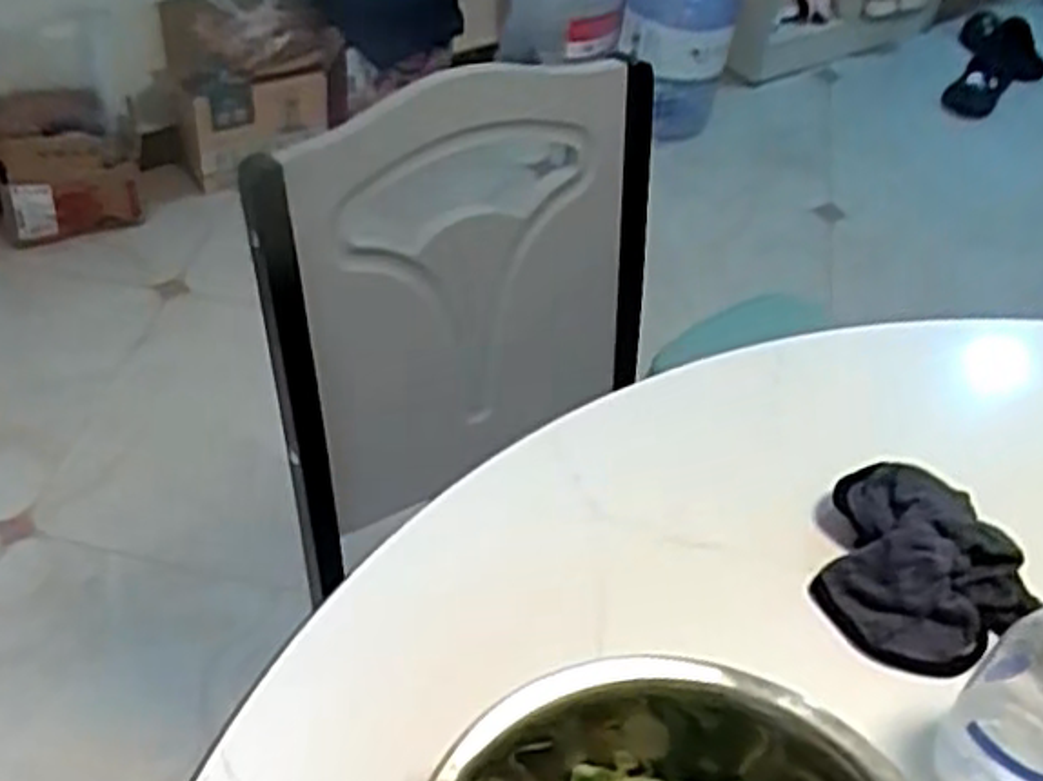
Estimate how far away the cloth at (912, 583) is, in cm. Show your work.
Endpoints: (833, 486), (985, 652)
Actual size ~ 14.8 cm
Size in pixels = sqrt((985 - 833)**2 + (652 - 486)**2) = 225 px
Focal length ~ 1100 px
Depth = focal length * actual size / size in pixels = 1100 * 14.8 / 225 = 72.4 cm
